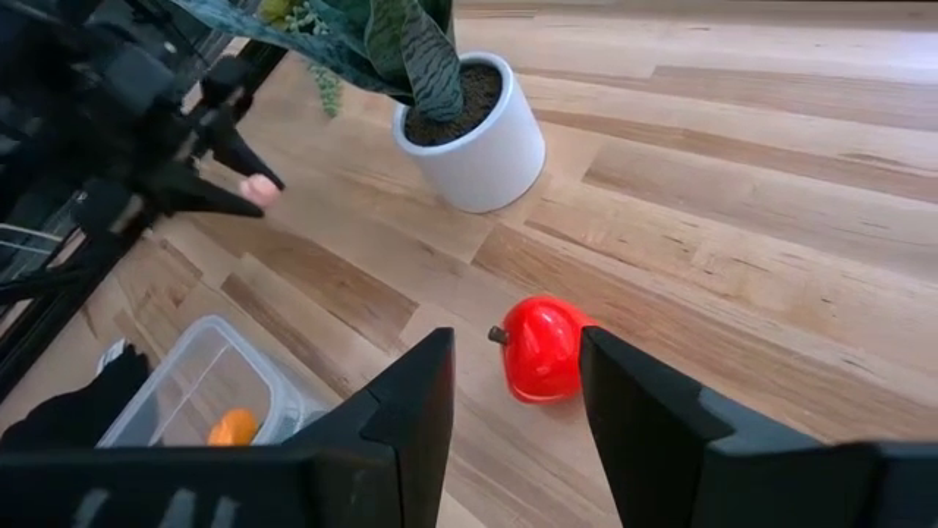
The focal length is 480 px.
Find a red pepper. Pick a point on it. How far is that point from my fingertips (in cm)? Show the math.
Where the fingertips would meet: at (523, 347), depth ≈ 10.9 cm
Red pepper: at (543, 348), depth ≈ 24.6 cm
Forward = object depth − fingertip depth = 24.6 − 10.9 = 13.7 cm
Right of the fingertips ≈ 2.3 cm
Down from the fingertips ≈ 2.4 cm
Total distance = √(forward² + right² + down²) = √(13.7² + 2.3² + 2.4²) = 14.1 cm
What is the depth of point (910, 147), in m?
0.26
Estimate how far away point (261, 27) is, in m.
0.26
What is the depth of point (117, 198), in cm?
33.6
